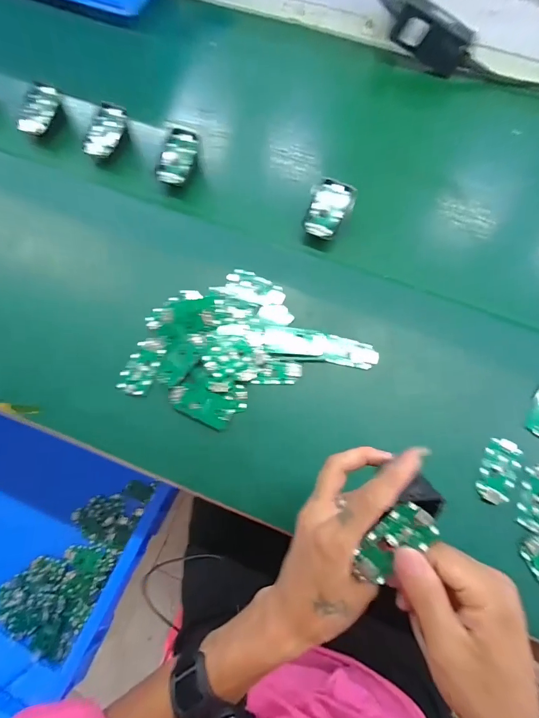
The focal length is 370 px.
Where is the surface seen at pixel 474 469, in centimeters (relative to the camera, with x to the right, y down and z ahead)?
(21.1, 11.3, 37.9)

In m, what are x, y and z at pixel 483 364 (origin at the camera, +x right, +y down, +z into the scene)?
(0.229, 0.006, 0.395)

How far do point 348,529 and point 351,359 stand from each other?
0.20 metres

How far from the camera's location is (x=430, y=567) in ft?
0.79

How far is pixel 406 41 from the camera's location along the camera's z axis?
0.53 metres

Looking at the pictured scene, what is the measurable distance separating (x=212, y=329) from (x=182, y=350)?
0.131 feet

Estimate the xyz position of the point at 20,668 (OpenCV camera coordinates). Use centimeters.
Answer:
(-41.9, 52.2, 62.1)

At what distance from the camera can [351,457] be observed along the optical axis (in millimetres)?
286

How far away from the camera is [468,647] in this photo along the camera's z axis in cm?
22.1

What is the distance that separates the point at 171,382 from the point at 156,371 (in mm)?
22

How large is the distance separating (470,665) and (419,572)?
5.2 centimetres

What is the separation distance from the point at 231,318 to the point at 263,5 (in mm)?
551

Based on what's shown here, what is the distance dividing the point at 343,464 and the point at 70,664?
0.52 meters

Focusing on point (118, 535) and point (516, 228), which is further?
point (516, 228)

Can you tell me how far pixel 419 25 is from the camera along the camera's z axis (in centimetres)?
50.3

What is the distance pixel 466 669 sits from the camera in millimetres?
216

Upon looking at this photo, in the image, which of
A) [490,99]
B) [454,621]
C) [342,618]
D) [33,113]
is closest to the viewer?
[454,621]

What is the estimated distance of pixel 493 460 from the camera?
14.91 inches

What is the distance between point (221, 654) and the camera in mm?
281

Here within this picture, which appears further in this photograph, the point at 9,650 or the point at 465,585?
the point at 9,650

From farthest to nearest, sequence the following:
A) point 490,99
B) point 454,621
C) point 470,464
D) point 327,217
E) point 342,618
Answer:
point 490,99
point 327,217
point 470,464
point 342,618
point 454,621

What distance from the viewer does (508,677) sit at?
0.21m
